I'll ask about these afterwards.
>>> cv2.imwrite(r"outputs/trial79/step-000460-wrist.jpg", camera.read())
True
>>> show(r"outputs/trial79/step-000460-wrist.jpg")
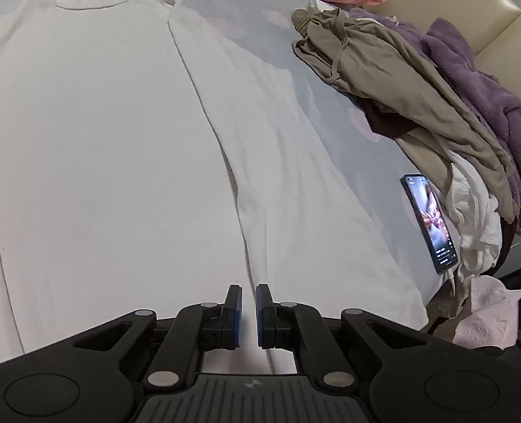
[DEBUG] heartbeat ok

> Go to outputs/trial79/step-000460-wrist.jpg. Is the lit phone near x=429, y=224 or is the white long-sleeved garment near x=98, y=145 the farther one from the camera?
lit phone
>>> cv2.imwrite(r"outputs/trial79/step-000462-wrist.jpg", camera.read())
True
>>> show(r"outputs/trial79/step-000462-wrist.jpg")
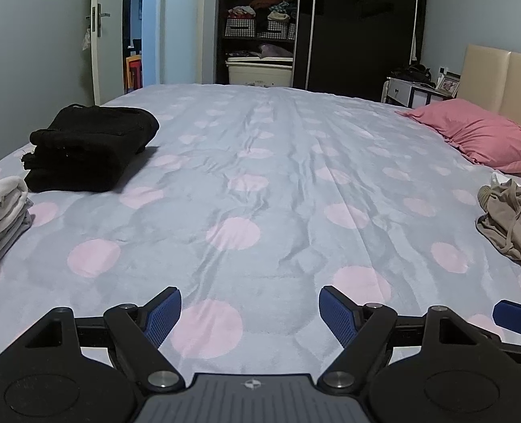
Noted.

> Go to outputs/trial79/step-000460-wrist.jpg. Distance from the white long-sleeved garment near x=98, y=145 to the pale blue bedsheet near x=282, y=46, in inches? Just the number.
14.7
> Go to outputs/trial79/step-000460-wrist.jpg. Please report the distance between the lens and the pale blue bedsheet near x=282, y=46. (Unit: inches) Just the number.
17.8
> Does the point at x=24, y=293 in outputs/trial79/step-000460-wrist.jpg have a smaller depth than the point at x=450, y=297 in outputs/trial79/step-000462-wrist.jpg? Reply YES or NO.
YES
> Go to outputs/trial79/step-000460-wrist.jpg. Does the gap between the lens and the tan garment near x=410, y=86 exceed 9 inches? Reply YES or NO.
YES
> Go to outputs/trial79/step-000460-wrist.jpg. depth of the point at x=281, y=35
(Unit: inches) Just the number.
18.8
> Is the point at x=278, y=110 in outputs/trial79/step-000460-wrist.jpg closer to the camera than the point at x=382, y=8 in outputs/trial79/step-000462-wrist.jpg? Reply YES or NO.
YES
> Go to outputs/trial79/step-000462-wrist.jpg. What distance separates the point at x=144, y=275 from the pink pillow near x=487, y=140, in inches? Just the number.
44.6
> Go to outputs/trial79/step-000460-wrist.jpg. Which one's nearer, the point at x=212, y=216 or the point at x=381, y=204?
point at x=212, y=216
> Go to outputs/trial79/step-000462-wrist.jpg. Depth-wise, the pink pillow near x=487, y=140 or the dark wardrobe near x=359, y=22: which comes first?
pink pillow
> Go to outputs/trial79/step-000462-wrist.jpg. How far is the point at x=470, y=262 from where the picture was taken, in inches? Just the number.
14.9
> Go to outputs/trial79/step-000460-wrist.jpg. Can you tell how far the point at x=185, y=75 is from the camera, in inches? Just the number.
11.8
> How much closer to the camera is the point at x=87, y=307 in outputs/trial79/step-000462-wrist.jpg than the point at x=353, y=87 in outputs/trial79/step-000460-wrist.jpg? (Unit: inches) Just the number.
7.1
